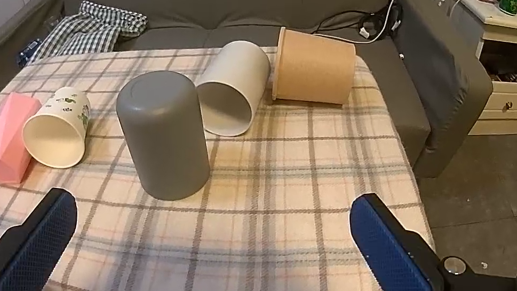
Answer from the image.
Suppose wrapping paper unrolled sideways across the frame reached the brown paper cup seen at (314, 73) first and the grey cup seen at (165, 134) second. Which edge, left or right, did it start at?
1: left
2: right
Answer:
2
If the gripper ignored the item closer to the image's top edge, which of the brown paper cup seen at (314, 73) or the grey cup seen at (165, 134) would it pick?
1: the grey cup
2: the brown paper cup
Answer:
1
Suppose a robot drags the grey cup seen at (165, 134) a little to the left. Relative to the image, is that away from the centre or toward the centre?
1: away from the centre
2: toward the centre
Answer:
1
